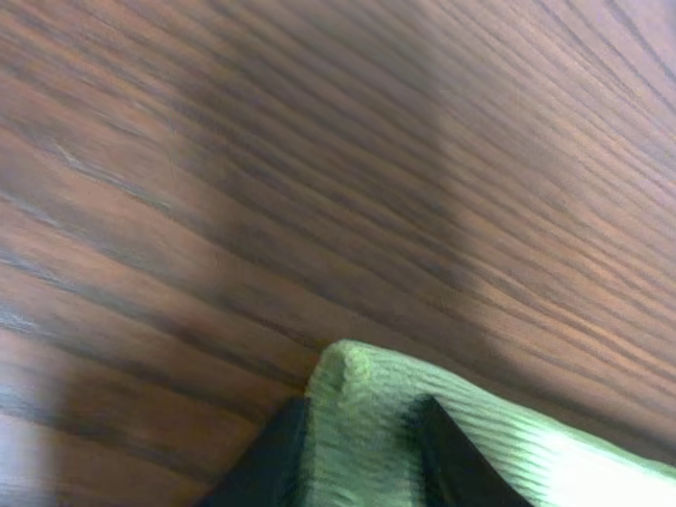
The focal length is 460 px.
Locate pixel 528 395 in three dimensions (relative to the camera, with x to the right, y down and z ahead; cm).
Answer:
(6.0, 4.5, 14.1)

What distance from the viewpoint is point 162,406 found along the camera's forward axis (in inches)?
3.78

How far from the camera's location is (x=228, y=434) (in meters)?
0.10

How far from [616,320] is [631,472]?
5.1 centimetres

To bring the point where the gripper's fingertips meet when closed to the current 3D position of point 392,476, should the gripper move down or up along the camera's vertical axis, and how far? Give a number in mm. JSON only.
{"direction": "down", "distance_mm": 19}

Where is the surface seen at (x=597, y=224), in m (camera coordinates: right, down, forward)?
(0.095, -0.011, 0.164)

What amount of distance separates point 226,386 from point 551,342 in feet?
0.35

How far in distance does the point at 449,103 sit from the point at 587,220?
0.07m

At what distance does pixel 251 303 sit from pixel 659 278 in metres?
0.17

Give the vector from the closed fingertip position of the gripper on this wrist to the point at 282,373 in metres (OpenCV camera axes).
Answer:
(-0.015, -0.006, 0.012)

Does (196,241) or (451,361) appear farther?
(451,361)

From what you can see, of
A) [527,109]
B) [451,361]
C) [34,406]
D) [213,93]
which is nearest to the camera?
[34,406]

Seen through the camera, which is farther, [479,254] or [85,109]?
[479,254]

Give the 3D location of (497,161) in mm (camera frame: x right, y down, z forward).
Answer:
(51, -30, 145)

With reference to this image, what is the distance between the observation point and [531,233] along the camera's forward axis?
14.8 centimetres

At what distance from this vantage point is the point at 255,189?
0.358 feet

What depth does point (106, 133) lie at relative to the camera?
0.10m

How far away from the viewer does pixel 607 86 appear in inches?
6.89

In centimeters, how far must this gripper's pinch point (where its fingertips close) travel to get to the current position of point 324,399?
1.1

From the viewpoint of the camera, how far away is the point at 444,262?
13.1 cm

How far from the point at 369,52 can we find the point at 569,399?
0.417 feet

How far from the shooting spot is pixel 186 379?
3.88 inches

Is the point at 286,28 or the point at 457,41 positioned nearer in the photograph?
the point at 286,28

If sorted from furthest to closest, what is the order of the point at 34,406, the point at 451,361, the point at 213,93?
the point at 451,361 → the point at 213,93 → the point at 34,406

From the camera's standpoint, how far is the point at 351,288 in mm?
118

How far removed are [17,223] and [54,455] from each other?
45 millimetres

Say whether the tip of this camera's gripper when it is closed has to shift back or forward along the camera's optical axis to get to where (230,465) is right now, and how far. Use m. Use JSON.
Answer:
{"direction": "back", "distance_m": 0.028}
